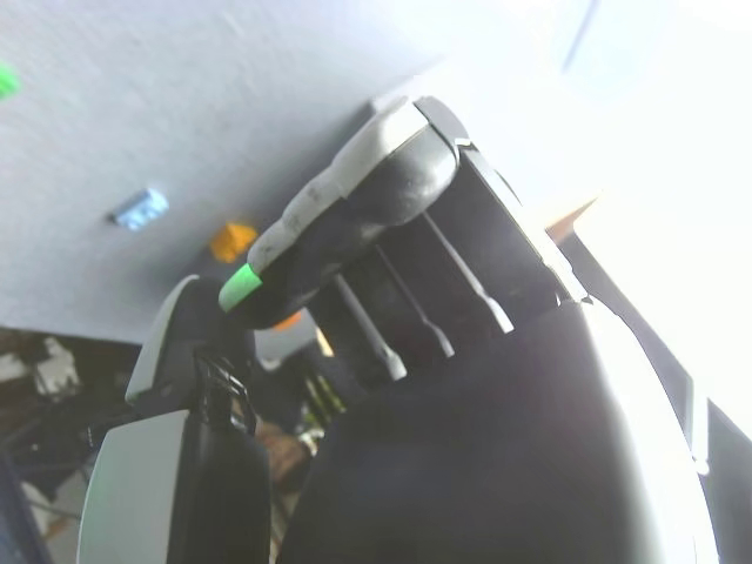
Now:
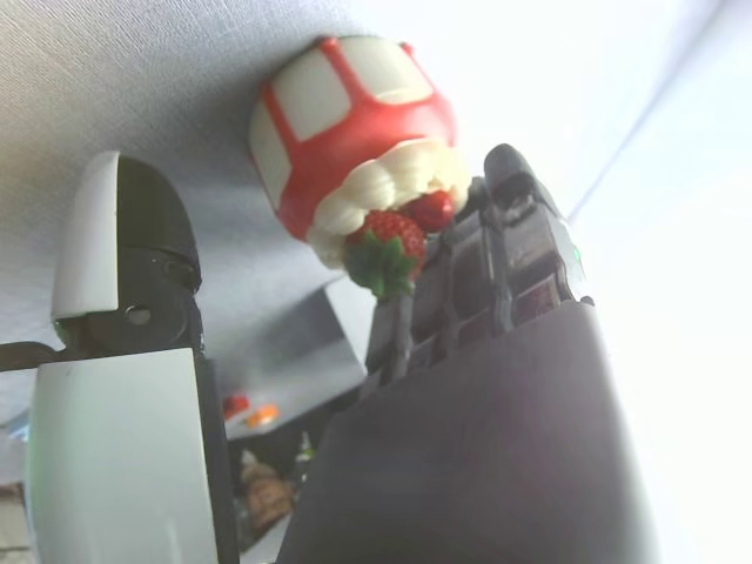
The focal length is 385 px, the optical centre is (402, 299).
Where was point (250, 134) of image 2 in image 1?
out of view
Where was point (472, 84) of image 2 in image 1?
out of view
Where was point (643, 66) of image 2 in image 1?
out of view
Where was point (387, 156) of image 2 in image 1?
out of view
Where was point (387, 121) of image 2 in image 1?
out of view
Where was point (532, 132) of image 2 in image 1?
out of view
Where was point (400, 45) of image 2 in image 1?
out of view
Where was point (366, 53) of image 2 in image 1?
out of view
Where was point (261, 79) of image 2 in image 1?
out of view
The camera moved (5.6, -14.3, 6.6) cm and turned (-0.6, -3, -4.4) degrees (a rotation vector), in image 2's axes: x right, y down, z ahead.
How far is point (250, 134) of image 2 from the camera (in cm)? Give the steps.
Same point in image 1: out of view, so can't triangulate
Estimated depth ≈ 12.5 cm
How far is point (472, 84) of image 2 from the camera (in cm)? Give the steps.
Same point in image 1: out of view, so can't triangulate
Estimated depth ≈ 16.1 cm
